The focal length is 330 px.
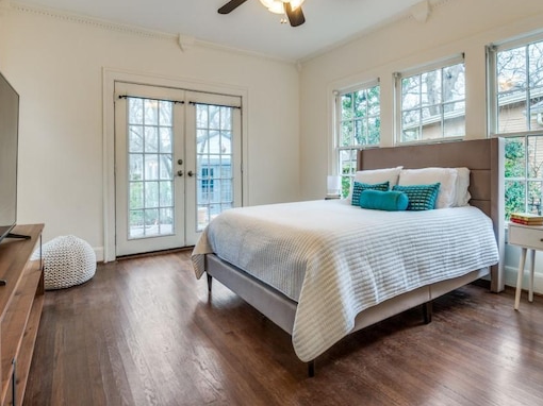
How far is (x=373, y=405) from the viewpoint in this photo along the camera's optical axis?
4.93 ft

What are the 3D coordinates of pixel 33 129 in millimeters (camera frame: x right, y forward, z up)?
(-2415, 3412, 758)

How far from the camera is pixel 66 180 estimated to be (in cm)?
360

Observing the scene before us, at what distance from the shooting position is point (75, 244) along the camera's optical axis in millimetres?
3060

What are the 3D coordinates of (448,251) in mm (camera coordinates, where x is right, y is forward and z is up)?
(1203, 2235, -325)

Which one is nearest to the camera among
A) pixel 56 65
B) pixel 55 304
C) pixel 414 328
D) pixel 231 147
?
pixel 414 328

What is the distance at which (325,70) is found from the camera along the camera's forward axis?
457 cm

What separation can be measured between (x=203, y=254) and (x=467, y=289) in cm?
226

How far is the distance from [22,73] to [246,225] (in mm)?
2911

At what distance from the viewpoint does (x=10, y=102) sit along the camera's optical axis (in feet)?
6.77

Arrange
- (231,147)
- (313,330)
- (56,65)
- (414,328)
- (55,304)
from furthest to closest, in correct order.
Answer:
(231,147) → (56,65) → (55,304) → (414,328) → (313,330)

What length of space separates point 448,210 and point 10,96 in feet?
10.1

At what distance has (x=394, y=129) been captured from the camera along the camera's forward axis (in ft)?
12.1

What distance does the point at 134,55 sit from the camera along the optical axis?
3.83 m

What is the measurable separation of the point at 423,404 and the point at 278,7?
256 cm

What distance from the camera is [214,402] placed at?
154 centimetres

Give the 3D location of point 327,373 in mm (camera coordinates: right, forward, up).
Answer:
(288, 1742, -870)

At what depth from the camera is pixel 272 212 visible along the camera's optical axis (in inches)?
100.0

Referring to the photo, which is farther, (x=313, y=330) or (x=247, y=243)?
(x=247, y=243)

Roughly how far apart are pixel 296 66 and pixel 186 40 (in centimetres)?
176

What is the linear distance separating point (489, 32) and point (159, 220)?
13.0 feet

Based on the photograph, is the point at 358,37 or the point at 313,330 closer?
the point at 313,330
